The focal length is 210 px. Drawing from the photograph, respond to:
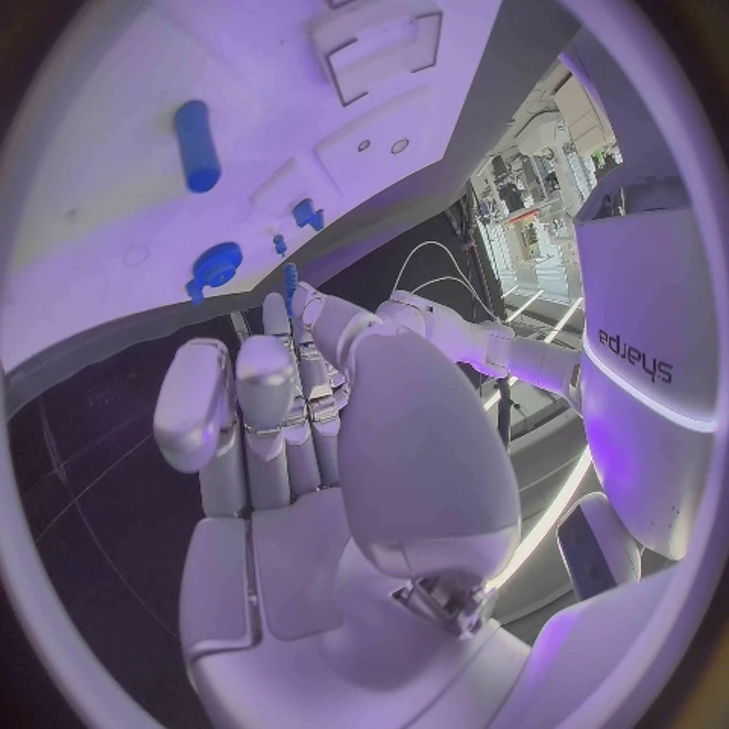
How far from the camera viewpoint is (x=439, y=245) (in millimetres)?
639

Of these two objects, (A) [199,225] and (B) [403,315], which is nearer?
(A) [199,225]

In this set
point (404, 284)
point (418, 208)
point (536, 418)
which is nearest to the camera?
point (418, 208)

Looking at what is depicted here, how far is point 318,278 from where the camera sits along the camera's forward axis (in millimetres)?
620

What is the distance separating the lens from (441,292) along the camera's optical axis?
2.204 ft

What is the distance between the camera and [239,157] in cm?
10.0

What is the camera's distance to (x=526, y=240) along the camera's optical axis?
2.125 m

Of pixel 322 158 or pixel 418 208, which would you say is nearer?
pixel 322 158

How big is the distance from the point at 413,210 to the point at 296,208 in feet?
1.190

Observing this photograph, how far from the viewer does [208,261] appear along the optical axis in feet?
0.568

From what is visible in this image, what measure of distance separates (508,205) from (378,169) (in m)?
3.051

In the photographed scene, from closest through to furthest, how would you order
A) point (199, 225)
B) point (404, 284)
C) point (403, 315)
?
point (199, 225) < point (403, 315) < point (404, 284)

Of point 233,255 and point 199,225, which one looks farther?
point 233,255

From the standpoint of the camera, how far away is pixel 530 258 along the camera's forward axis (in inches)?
85.45

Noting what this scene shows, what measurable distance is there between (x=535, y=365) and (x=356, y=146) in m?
0.494

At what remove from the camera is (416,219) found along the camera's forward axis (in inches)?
21.38

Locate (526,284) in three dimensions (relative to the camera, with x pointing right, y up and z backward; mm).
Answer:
(3831, 1413, -3545)

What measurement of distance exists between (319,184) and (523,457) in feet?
12.223

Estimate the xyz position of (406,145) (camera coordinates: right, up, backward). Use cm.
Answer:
(5.5, 19.5, -17.4)

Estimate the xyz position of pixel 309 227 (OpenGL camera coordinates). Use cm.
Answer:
(-6.9, 15.7, -26.6)

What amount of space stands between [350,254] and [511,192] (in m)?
2.983

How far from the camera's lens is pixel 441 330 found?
351 mm

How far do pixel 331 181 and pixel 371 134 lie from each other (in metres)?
0.063
